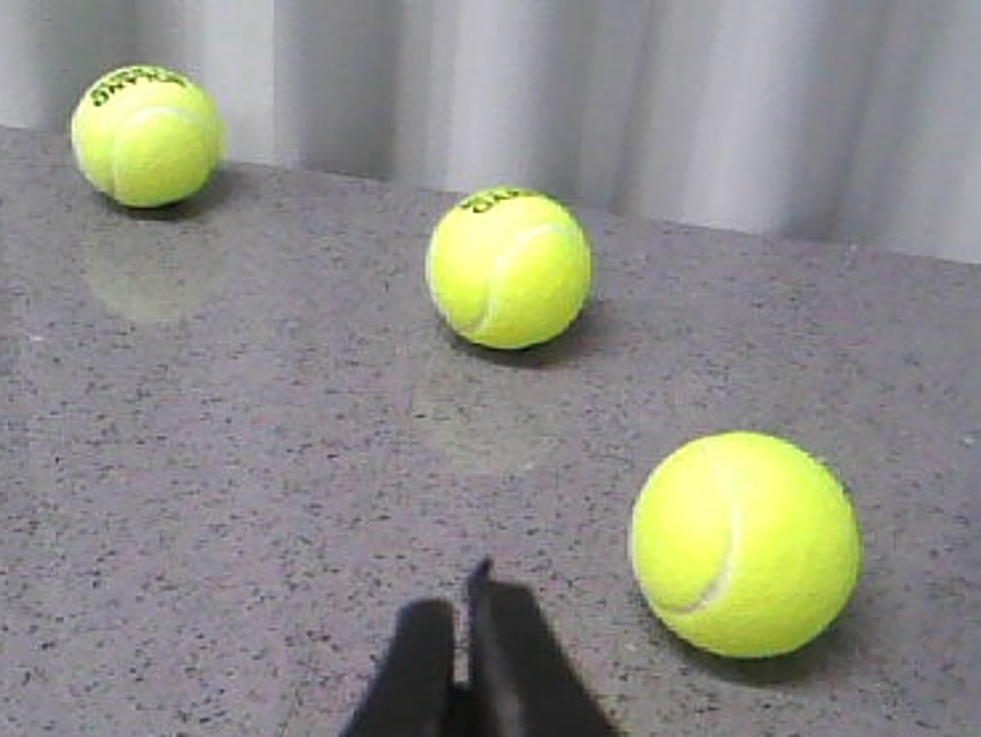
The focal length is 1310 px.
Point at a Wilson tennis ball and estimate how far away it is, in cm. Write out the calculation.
Pixel: (144, 129)
Edges: (94, 83), (197, 187)
Apparent span = √((197 - 94)² + (187 - 83)²) = 146 px
Real span ≈ 6.6 cm
Depth = focal length · real span / apparent span = 1310 · 6.6 / 146 = 59.2 cm
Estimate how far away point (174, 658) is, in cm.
38.5
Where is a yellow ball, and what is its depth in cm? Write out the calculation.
Pixel: (748, 541)
Edges: (631, 544), (860, 544)
Apparent span = 860 - 631 = 229 px
Real span ≈ 6.6 cm
Depth = focal length · real span / apparent span = 1310 · 6.6 / 229 = 37.8 cm
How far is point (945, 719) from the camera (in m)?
0.39
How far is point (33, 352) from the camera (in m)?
0.52
